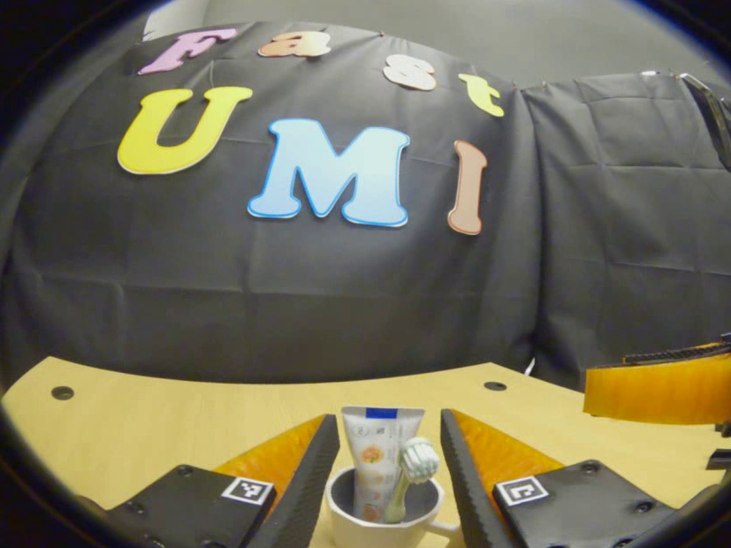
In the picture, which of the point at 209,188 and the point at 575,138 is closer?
the point at 209,188

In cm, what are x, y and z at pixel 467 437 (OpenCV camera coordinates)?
(4.2, 7.9, 9.6)

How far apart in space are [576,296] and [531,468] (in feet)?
3.305

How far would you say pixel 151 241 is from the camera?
539 millimetres

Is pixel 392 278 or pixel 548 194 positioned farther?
pixel 548 194

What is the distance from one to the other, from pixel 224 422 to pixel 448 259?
0.734 metres

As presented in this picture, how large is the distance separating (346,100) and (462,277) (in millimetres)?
732

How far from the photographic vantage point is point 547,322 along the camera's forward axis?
885 millimetres

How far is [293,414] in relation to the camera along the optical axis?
0.451 m

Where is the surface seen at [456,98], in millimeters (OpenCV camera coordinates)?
(341, -809, 891)

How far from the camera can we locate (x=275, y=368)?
640 millimetres

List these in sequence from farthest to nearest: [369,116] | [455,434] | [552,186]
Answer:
[552,186] → [369,116] → [455,434]

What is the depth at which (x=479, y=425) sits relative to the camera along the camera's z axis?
0.106 meters

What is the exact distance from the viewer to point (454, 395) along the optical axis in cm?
58.2

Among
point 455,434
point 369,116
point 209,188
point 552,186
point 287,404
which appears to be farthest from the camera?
point 552,186

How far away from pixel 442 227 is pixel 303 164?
1.454ft

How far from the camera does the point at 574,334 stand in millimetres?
777

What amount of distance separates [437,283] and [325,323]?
1.124 feet

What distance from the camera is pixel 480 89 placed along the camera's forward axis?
3.102 feet

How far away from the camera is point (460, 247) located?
2.711 feet

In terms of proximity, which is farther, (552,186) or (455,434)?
(552,186)

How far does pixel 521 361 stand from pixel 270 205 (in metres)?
1.044

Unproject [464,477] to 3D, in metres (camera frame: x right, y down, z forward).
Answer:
(0.031, 0.076, 0.066)
